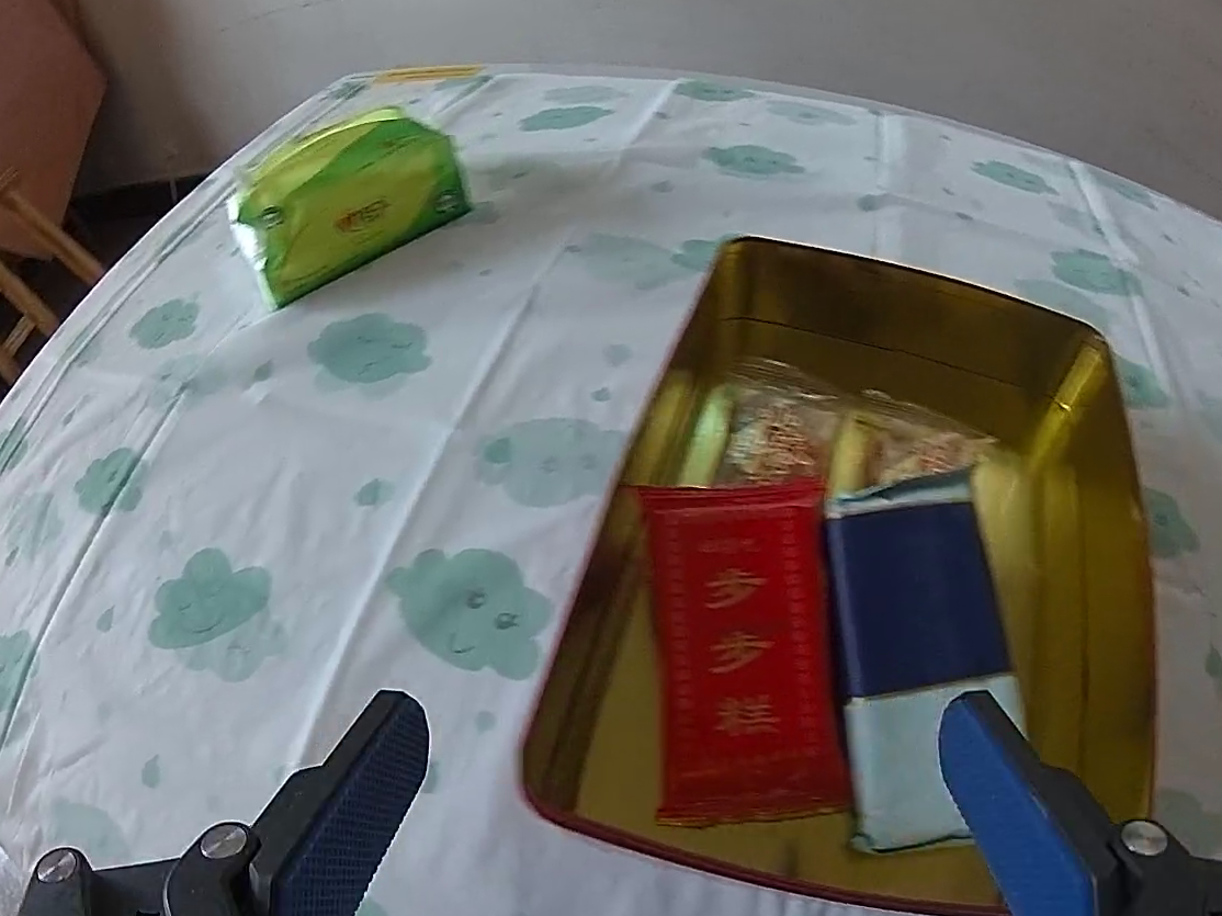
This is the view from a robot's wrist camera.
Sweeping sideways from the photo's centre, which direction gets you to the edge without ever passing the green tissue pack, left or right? Right.
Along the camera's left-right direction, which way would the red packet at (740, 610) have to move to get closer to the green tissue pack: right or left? Left.
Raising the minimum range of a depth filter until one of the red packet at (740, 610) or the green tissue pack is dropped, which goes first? The red packet.
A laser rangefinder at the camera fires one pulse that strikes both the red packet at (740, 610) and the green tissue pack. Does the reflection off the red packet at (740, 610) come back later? No.
